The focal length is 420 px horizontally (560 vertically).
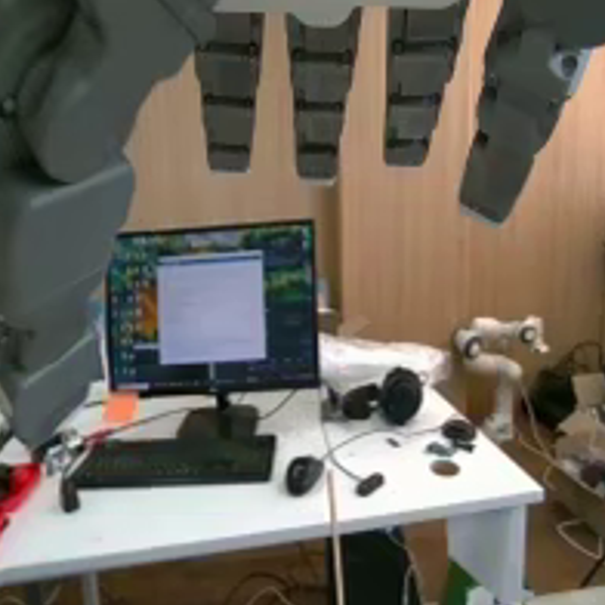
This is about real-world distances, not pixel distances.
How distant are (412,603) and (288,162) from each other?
217.2 cm

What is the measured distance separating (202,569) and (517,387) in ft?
6.736

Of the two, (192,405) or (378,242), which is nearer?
(192,405)

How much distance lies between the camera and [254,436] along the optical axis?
101.7 centimetres

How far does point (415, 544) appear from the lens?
1.879 meters

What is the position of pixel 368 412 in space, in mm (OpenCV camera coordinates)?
(174, 216, 1103)

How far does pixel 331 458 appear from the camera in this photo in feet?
3.087

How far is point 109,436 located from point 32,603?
0.782 metres

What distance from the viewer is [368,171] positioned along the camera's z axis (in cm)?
259.9

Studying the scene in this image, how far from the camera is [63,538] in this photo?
0.745 meters

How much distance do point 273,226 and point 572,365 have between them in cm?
278.6

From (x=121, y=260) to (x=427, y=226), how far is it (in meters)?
2.052

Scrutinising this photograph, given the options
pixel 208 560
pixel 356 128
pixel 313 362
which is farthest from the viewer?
pixel 356 128

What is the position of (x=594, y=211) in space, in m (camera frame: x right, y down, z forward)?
(2.010, -0.473, 2.891)

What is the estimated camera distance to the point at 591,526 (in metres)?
1.901

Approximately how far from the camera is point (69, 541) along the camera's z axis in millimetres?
736

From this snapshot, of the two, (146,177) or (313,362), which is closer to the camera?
(313,362)

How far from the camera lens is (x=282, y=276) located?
3.516ft

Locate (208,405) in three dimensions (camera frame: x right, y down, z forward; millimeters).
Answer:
(-273, 227, 1227)

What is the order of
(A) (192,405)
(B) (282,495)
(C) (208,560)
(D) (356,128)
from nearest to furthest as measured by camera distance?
(B) (282,495) → (A) (192,405) → (C) (208,560) → (D) (356,128)

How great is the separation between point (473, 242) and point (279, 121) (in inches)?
55.28

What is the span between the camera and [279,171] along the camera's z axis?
2.735 m

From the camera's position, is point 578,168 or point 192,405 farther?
point 578,168
